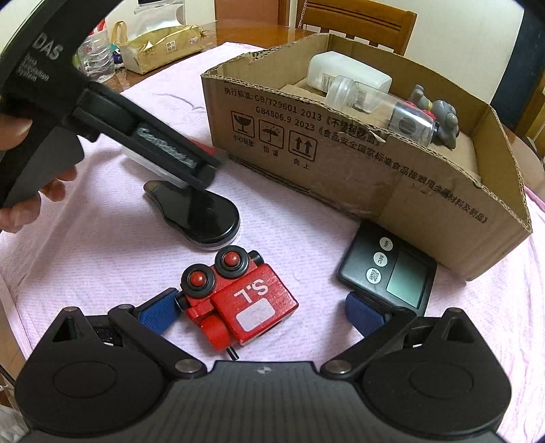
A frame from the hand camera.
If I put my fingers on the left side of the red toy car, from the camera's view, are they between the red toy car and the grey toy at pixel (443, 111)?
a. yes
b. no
b. no
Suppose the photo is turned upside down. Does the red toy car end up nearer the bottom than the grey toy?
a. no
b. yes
a. no
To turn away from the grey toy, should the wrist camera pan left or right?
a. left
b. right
a. left
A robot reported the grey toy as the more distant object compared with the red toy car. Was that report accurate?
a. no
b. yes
b. yes
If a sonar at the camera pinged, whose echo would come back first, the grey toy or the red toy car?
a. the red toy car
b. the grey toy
a. the red toy car
